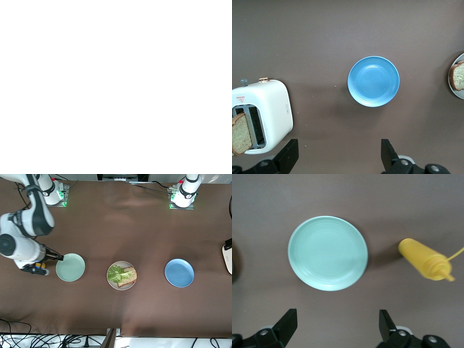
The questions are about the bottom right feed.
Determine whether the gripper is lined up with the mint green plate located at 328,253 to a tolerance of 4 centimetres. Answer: No
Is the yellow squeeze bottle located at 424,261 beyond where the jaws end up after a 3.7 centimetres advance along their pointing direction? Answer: Yes
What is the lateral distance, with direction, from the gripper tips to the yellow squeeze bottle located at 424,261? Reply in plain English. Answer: Should be 14.6 centimetres to the right.
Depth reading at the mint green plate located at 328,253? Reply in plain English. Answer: Close to 37.4 centimetres.
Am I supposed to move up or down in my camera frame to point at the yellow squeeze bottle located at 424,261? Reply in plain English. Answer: Go up.
